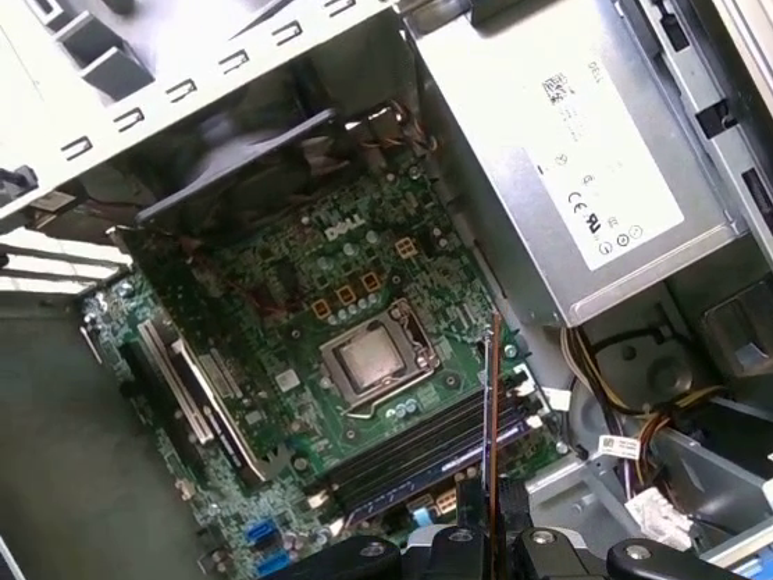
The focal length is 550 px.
**Relative to the motherboard at <298, 363>, how far left/right, up/down and forward/back is the CPU socket at <381, 356>, using the camera's directions?**
Right: 5.6 centimeters, then up: 0.5 centimeters, then back: 0.5 centimeters.

**Estimate the width of the CPU socket: is it below 9 centimeters? Yes or no?**
Yes.

